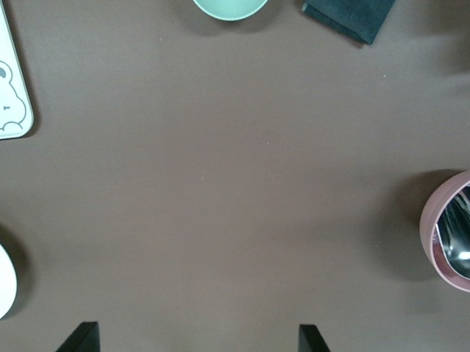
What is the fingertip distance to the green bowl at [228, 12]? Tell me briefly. Looks like 43.1 centimeters.
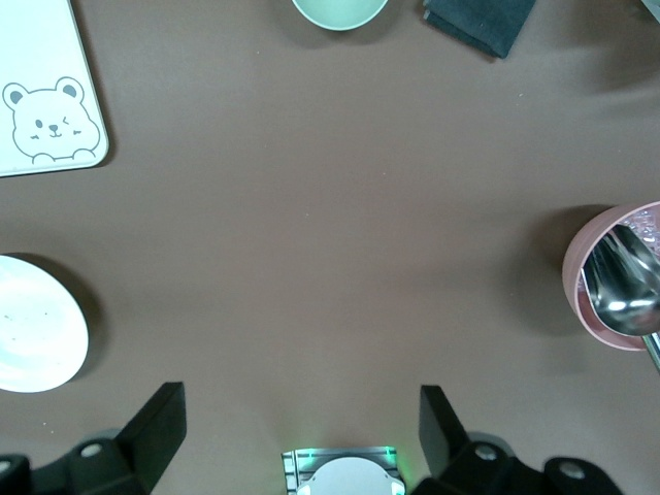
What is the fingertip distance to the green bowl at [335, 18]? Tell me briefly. Looks like 43.6 centimeters.
